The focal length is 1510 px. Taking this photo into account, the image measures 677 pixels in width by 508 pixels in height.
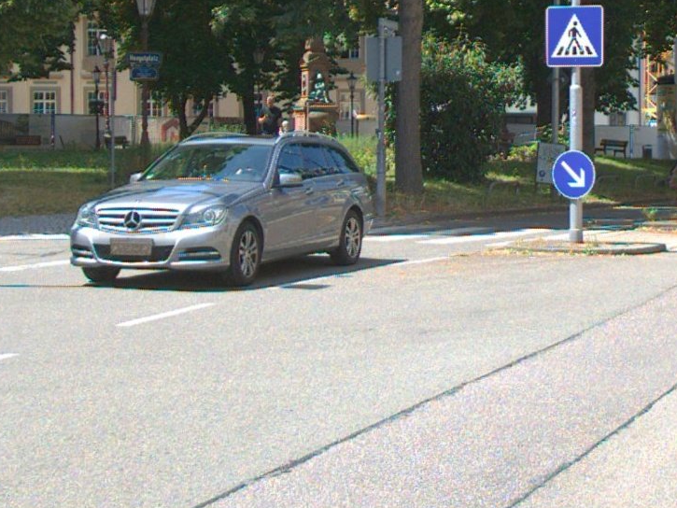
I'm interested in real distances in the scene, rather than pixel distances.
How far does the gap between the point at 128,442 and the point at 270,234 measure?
783cm

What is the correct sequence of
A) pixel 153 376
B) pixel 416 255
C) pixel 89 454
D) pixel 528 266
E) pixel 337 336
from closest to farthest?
pixel 89 454
pixel 153 376
pixel 337 336
pixel 528 266
pixel 416 255

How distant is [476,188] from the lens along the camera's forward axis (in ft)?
107

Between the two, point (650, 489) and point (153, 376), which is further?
point (153, 376)

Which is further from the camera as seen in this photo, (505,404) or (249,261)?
(249,261)

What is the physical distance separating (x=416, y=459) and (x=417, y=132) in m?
27.9

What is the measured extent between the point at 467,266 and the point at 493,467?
9.43 meters

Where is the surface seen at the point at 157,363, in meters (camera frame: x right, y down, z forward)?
(-1.17, 0.67, 9.94)

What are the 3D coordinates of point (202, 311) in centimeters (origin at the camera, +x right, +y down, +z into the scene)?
(-112, 45, 1255)

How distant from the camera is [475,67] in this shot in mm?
34744

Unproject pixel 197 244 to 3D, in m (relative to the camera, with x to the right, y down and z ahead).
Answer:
(-1.36, -0.10, 14.72)

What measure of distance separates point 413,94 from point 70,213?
7.92 m

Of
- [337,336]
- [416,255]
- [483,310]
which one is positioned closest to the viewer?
[337,336]

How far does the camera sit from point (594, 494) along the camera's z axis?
656 centimetres

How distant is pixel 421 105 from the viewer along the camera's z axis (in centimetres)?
3411

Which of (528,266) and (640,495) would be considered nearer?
(640,495)

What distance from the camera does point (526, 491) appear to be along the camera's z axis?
658cm

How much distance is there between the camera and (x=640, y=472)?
22.9 ft

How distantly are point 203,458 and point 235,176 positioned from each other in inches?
346

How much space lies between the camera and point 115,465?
7.00 metres

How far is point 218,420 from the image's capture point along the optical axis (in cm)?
803

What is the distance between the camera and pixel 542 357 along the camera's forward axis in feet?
33.6

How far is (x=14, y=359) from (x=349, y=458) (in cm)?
358
